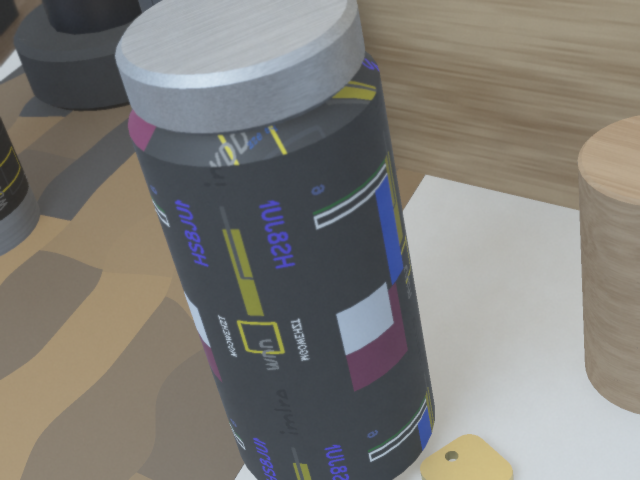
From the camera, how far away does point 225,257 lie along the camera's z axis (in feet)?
0.764

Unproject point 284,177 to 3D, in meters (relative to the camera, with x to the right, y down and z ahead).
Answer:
(-0.008, -0.014, 0.218)

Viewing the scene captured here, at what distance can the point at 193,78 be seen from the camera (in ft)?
0.683

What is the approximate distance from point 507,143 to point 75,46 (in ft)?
0.777

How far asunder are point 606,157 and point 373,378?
86 mm

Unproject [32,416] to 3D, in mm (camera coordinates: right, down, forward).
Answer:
(-99, 61, 342)

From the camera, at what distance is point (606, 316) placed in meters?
0.280

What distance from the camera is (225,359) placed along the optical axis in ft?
0.854

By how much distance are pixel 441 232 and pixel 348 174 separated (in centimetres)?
16.2

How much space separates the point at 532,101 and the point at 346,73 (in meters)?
0.158

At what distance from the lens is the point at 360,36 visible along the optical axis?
0.741ft

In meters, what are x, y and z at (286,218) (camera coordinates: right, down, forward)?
(-0.008, -0.005, 0.225)

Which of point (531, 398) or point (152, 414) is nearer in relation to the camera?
point (531, 398)

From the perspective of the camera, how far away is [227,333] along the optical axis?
9.90 inches

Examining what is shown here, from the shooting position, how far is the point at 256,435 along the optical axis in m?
0.275

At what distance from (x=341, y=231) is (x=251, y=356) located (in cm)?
4.4

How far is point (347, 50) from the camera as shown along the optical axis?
0.717 feet

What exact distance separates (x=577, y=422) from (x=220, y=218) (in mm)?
136

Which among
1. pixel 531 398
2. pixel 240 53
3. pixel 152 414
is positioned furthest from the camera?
pixel 152 414

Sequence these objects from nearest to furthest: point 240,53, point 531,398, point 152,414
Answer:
1. point 240,53
2. point 531,398
3. point 152,414

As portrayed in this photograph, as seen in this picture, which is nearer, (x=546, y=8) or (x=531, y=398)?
(x=531, y=398)

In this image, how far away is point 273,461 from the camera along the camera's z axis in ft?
0.915

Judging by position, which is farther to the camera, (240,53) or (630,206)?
(630,206)
